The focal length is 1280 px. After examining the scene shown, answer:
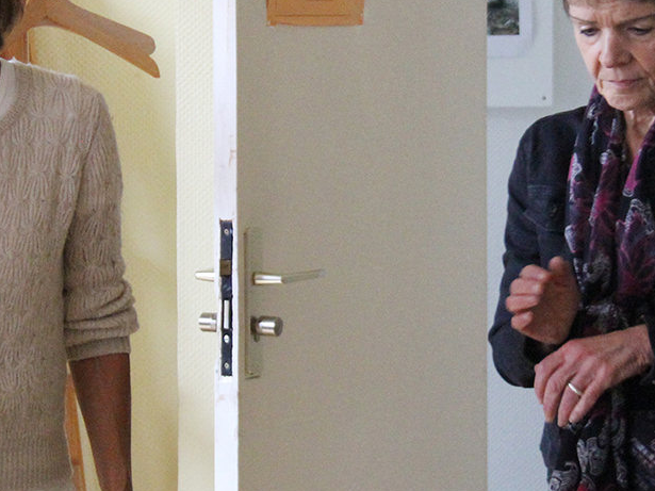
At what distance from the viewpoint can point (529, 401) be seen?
3.27 meters

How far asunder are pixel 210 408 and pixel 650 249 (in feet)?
4.14

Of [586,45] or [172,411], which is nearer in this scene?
[586,45]

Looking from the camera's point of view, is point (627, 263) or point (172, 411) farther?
point (172, 411)

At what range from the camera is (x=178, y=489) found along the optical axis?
9.49ft

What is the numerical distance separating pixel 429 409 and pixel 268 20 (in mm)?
766

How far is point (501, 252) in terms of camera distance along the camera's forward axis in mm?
3389

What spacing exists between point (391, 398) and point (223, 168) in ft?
1.82

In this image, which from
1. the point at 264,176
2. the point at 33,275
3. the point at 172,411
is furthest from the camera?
the point at 172,411

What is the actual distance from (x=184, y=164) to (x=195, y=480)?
68 centimetres

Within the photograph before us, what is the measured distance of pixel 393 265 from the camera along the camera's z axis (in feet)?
6.98

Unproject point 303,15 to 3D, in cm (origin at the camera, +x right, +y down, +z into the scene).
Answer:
(-4, -34, 190)

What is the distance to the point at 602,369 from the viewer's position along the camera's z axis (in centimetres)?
171

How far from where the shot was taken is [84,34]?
2.63 m

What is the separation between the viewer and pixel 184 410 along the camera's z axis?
2.76m

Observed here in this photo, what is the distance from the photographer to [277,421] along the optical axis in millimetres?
1898

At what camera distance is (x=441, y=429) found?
2259 millimetres

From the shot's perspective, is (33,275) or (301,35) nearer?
(33,275)

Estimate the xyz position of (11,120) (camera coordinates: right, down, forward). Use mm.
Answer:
(-386, -153, 1579)

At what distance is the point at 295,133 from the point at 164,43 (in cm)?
113

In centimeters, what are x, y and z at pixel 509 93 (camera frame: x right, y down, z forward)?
(46, -38, 320)

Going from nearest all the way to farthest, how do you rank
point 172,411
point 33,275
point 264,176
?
point 33,275 < point 264,176 < point 172,411

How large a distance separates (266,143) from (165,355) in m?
1.27
